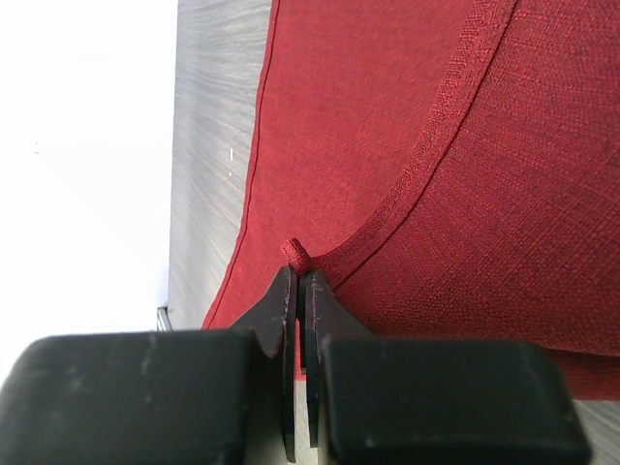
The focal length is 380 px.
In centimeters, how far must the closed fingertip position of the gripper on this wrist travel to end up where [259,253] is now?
14.3

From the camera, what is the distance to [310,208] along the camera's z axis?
221 mm

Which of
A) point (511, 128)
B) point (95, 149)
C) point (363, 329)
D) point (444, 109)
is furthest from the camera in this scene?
point (95, 149)

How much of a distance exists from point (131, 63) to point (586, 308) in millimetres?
598

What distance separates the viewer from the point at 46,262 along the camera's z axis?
58.7 centimetres

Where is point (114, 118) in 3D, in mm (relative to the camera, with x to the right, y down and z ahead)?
(-287, -165, 549)

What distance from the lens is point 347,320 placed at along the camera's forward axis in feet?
0.297

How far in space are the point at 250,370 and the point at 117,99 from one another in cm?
60.6

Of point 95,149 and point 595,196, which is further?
point 95,149

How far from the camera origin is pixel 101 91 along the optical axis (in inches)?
20.74

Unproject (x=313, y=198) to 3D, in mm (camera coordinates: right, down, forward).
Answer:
(1, -19, 218)

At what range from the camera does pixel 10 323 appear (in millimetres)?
598

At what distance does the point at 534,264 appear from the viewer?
11.0 cm

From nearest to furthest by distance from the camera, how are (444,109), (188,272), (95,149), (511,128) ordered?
(511,128) < (444,109) < (188,272) < (95,149)

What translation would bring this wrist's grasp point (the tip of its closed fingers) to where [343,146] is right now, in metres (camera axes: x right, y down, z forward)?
(0.019, -0.061, 0.042)

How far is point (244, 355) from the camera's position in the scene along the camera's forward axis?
0.036m

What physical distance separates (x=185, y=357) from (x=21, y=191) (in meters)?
0.644

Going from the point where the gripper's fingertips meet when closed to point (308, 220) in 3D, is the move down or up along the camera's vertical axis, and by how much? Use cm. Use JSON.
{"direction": "up", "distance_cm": 2.5}

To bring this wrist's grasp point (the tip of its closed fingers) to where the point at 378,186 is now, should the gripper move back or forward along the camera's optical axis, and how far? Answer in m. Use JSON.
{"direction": "forward", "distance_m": 0.020}

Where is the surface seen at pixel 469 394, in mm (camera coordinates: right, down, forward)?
(13, 13, 31)

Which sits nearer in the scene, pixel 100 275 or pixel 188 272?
pixel 188 272

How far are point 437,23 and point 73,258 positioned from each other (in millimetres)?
643

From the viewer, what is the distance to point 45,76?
19.39 inches

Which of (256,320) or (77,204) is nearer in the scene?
(256,320)

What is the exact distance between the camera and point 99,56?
0.511 m

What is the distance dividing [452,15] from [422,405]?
0.141 metres

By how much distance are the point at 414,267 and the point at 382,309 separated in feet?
0.069
